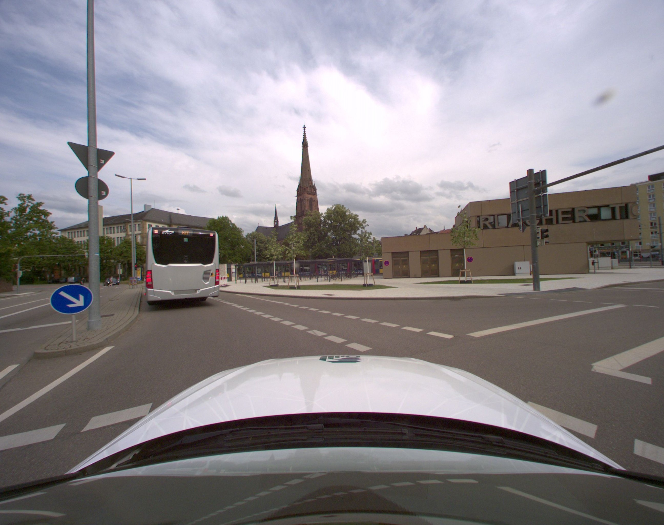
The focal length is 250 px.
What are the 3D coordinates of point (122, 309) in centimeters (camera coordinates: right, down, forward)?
(-819, 183, 949)

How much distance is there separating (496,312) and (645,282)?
15.8 meters

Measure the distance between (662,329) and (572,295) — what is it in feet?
21.6

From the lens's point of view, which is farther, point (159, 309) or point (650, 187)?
point (650, 187)

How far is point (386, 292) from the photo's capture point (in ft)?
46.3

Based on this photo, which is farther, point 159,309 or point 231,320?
point 159,309

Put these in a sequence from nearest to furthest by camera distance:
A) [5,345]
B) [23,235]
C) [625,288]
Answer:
[5,345], [625,288], [23,235]

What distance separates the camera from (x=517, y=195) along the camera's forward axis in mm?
13803

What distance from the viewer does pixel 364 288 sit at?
18.3m

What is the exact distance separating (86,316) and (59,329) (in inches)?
95.6

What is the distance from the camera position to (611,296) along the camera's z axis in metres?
9.71

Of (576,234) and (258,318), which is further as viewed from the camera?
(576,234)

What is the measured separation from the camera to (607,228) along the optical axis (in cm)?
2197

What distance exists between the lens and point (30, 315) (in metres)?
10.5

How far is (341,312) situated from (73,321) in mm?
8911

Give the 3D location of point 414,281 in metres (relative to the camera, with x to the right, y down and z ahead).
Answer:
(7.18, 1.86, 23.06)

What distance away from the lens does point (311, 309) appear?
8.70 metres

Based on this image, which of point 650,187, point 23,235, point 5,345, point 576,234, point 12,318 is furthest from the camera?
point 650,187

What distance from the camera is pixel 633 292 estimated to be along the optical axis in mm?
10819

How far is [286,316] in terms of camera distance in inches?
298

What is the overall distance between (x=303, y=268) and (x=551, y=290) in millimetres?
31795

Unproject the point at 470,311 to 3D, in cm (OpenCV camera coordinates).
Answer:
(399, 149, 743)

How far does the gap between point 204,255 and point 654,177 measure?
123 metres
